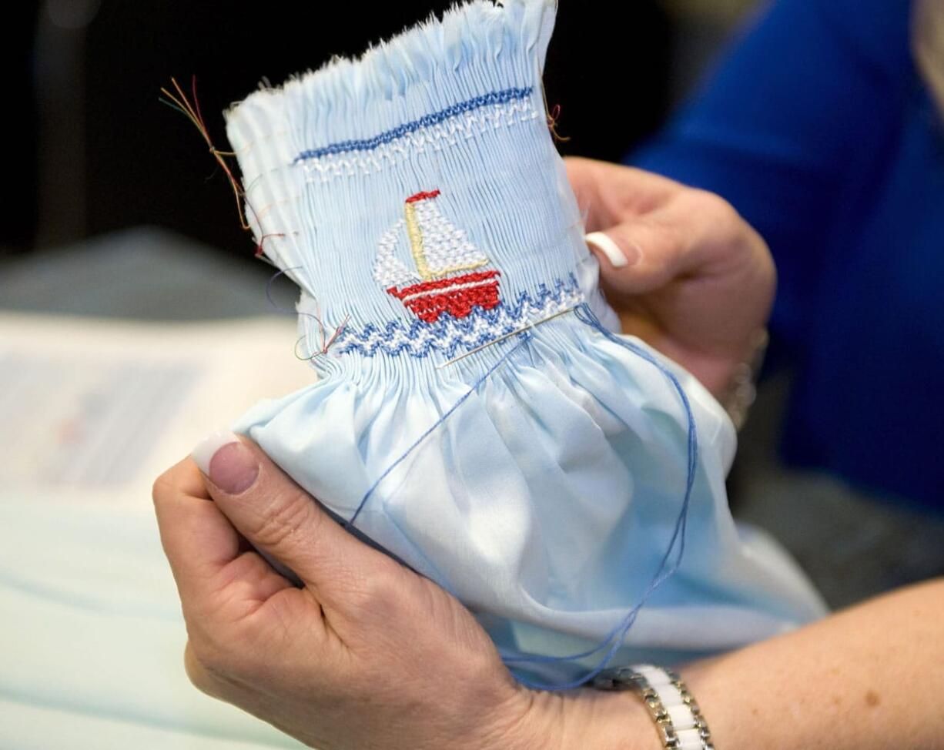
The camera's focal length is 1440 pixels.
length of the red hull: 1 inch
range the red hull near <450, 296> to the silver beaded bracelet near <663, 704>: 5 inches
